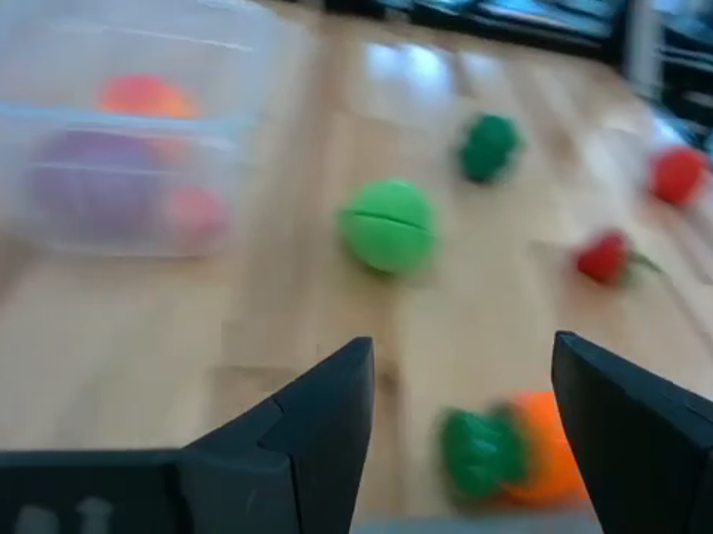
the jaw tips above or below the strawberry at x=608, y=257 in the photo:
below
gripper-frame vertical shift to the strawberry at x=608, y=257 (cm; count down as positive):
4
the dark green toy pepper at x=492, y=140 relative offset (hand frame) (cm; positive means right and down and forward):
(4, -3, 26)
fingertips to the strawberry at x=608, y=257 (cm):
21
